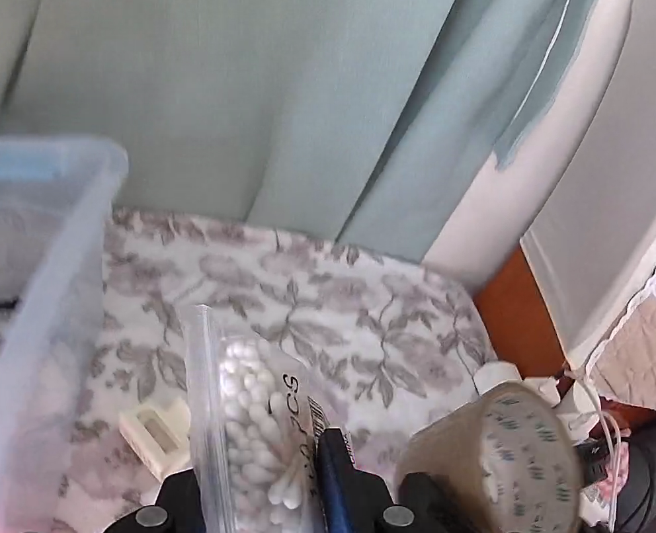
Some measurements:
(1) ok so the point at 252,507 and the point at 350,176, which one is further away from the camera in this shot
Solution: the point at 350,176
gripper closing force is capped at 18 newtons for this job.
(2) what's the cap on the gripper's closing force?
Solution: the closing force is capped at 18 newtons.
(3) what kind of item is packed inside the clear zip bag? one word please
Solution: swabs
(4) I want to know how far the point at 387,90 is from the camera. No need to be exact. Don't use digits.
Solution: thirty-five centimetres
(5) Between the small cream plastic block at pixel 159,428 and the point at 299,505, what's closest to the camera?
Solution: the point at 299,505
(6) i need the depth for the point at 194,209
No need to be exact. Don't use digits.
Solution: forty-four centimetres
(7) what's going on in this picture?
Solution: a gripper's black fingers are at the bottom edge over a floral-patterned cloth, with a bag of cotton swabs, a roll of tape, a small cream plastic piece and a clear plastic bin around, and a pale green curtain behind.
